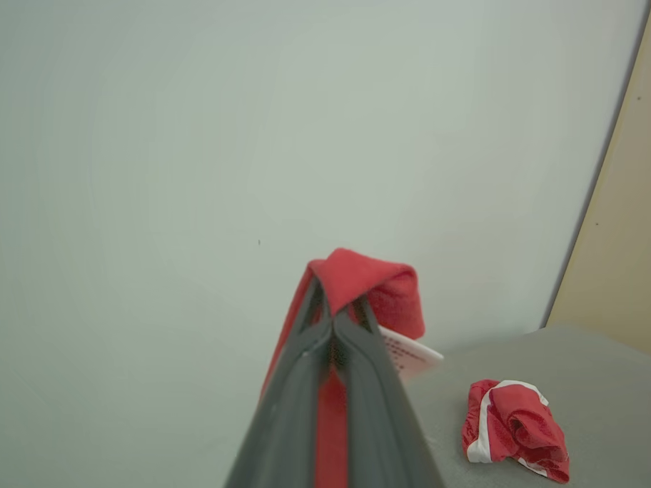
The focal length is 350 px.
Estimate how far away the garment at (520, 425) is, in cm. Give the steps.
Physical size ≈ 12.5 cm
Edge pixels: (513, 458), (531, 384)
Size in pixels = √((531 - 513)² + (458 - 384)²) = 76 px
Depth = focal length × physical size / size in pixels = 350 × 12.5 / 76 = 57.6 cm
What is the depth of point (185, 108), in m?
0.47
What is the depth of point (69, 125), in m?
0.40
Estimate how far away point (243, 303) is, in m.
0.62
